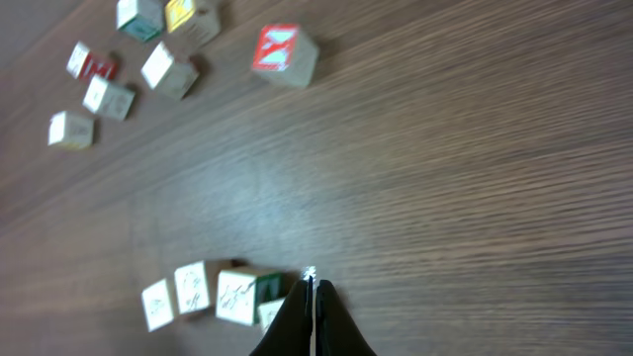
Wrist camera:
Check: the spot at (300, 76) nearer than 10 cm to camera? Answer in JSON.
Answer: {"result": false}
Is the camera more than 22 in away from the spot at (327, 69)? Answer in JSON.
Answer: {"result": false}
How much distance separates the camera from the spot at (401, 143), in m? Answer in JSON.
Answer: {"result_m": 0.197}
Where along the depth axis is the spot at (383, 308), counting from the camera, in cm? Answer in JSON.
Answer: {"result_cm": 18.9}
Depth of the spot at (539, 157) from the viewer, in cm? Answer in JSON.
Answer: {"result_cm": 16.3}
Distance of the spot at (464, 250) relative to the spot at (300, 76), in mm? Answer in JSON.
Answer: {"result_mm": 152}
